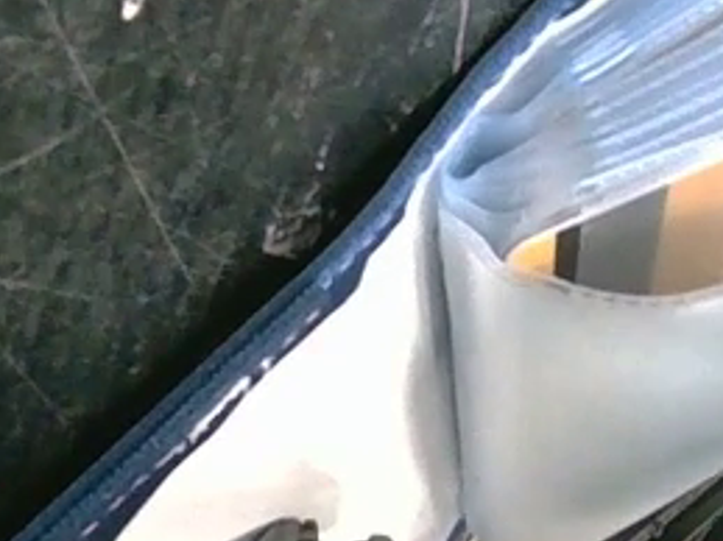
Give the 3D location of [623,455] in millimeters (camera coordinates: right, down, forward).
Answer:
(32, 23, 148)

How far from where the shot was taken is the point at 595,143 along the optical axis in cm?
12.2

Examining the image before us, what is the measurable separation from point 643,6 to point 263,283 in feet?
0.163

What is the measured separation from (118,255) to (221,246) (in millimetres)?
13

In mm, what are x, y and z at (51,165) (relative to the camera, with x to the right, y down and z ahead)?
(-22, -7, 86)

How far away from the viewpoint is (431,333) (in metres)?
0.144

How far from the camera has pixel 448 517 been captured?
181mm

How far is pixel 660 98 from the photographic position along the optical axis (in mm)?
124

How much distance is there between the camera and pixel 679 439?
14.5 centimetres

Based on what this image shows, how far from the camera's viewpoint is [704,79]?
0.125 metres

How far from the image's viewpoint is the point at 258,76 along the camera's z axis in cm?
9.9

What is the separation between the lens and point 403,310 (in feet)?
0.445

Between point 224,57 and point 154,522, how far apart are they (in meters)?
0.048

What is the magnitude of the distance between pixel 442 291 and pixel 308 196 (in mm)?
31

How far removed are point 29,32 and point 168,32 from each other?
0.041 feet

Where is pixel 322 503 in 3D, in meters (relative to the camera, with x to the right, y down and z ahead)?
(-0.005, 0.029, 0.145)

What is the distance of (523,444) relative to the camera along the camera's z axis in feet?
0.490
